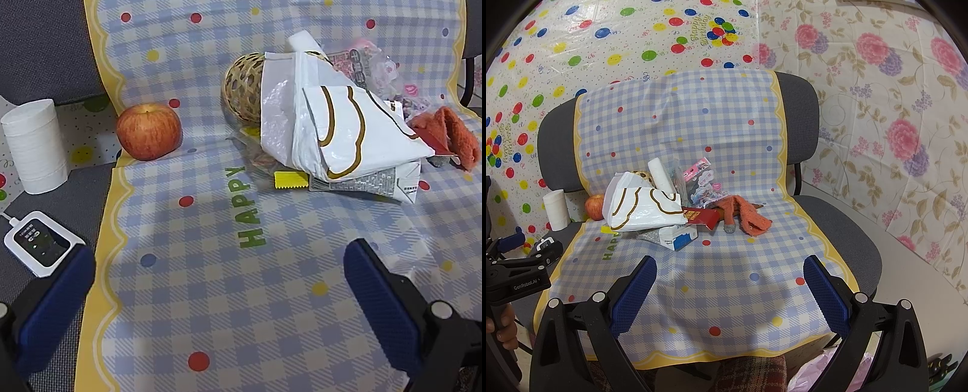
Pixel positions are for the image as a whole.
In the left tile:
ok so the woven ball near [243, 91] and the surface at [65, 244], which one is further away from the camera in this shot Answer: woven ball near [243, 91]
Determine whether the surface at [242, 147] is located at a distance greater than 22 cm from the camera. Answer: yes
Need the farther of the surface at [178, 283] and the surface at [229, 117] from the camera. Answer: surface at [229, 117]
